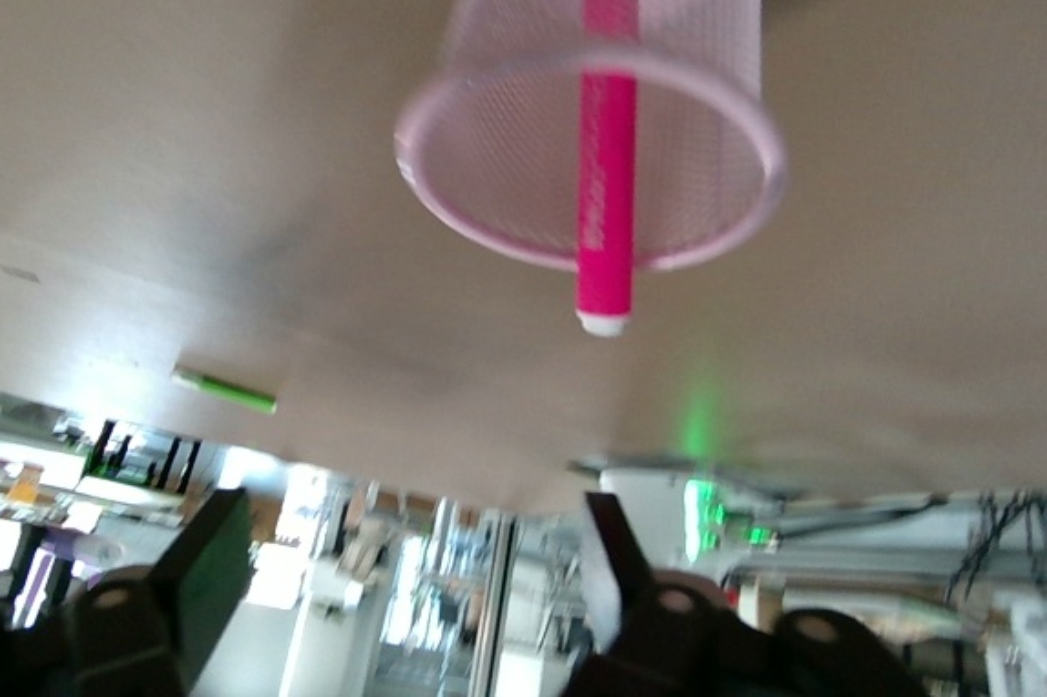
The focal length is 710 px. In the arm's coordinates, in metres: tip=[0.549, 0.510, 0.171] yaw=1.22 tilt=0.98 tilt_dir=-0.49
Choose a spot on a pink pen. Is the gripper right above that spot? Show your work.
Pink pen: at (604, 132)
Where the gripper would land: (487, 194)
Offset right in the picture ~ 0.026 m
Offset up in the picture ~ 0.056 m
Picture right, in the arm's axes = (cos(yaw), sin(yaw)) = (cos(1.22), sin(1.22)) = (0.344, 0.939)
Picture up, in the arm's axes = (-sin(yaw), cos(yaw)) = (-0.939, 0.344)
Move = offset right * picture right + offset up * picture up = 0.026 * (0.344, 0.939) + 0.056 * (-0.939, 0.344) = (-0.044, 0.044) m
Target = tip + move = (0.549, 0.510) + (-0.044, 0.044) = (0.505, 0.554) m
Length of the move = sqrt((-0.044)**2 + 0.044**2) = 0.062 m
Lined up (within 0.02 m)? 0.062 >= 0.02, so no
